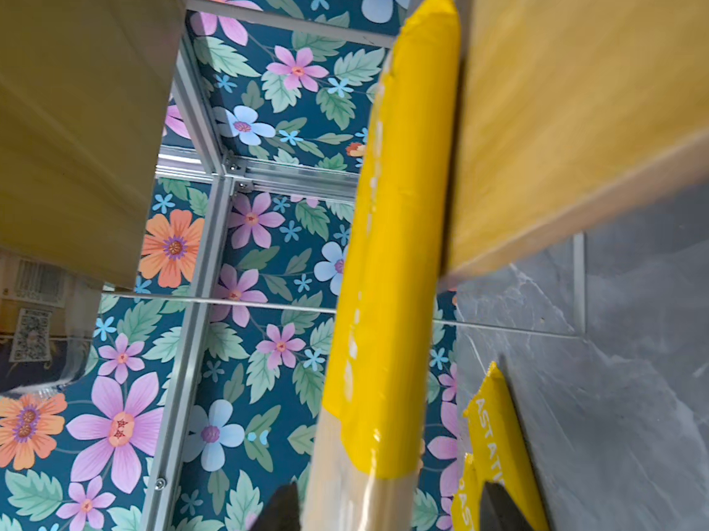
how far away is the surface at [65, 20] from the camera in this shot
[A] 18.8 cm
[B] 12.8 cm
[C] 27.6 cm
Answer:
[A] 18.8 cm
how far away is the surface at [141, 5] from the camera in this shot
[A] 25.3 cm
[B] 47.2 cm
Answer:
[A] 25.3 cm
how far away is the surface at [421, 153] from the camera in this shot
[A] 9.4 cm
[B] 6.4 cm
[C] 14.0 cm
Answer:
[C] 14.0 cm
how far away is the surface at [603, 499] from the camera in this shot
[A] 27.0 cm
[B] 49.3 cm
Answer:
[A] 27.0 cm
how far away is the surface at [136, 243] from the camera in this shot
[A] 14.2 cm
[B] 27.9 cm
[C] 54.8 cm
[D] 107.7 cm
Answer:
[B] 27.9 cm
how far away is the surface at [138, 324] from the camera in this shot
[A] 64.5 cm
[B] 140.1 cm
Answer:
[A] 64.5 cm
